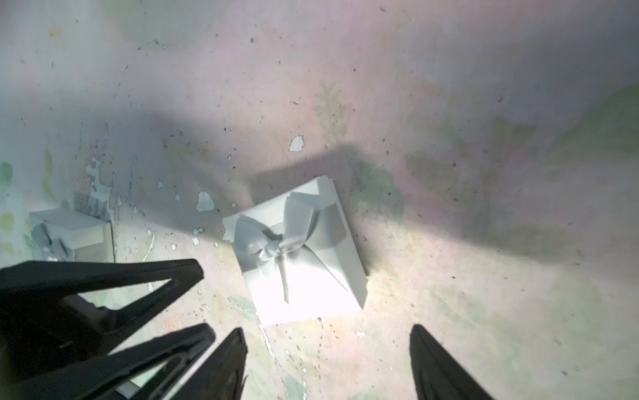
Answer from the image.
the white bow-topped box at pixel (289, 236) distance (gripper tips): 50 millimeters
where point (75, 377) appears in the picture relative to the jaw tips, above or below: below
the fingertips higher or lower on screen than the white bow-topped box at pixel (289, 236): lower
